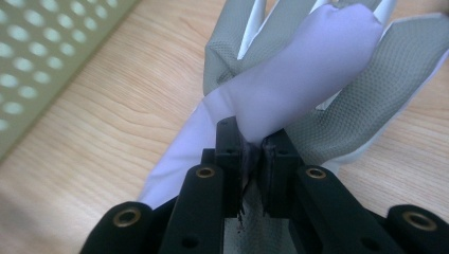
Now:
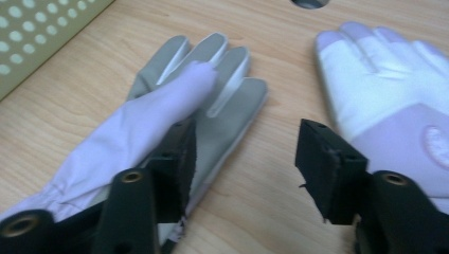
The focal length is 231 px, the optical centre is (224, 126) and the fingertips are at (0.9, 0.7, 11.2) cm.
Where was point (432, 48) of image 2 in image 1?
out of view
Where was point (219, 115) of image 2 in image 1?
[335, 105]
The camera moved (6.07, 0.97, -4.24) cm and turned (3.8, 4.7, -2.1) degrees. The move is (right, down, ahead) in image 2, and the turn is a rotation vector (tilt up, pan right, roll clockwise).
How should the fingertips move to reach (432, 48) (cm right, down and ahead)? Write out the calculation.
Match in image 1: out of view, so can't triangulate
Depth by eye ≈ 20.2 cm
Right of the camera ≈ 18.4 cm
Down from the camera ≈ -6.9 cm
Offset = (right, down, depth) - fingertips = (18.4, -6.9, 20.2) - (0.9, 0.7, 11.2) = (17.5, -7.6, 9.0) cm
Is that point where the fingertips would close? no
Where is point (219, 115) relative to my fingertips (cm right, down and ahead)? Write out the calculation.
Match in image 1: (335, 105)
Lens distortion: small
Without the rotation = (335, 105) rotated by (-3.8, -4.7, 2.1) degrees = (313, 124)
Shift in x = 313 - 219 = 94 px
Pixels from centre = 313 - 224 = 89 px
Depth = (focal length · move right - pixels from centre · move ahead) / shift = (231 · 6.07 - 89 · (-4.24)) / 94 = (1402.17 - (-377.36)) / 94 = 1779.53 / 94 = 18.9 cm
Right of the camera = (x - centre x) · depth / focal length = (219 - 224) · 18.9 / 231 = -0.4 cm
Down from the camera = (y - centre y) · depth / focal length = (115 - 126) · 18.9 / 231 = -0.9 cm
Offset = (right, down, depth) - fingertips = (-0.4, -0.9, 18.9) - (0.9, 0.7, 11.2) = (-1.3, -1.6, 7.7) cm
Is that point where the fingertips would close? no
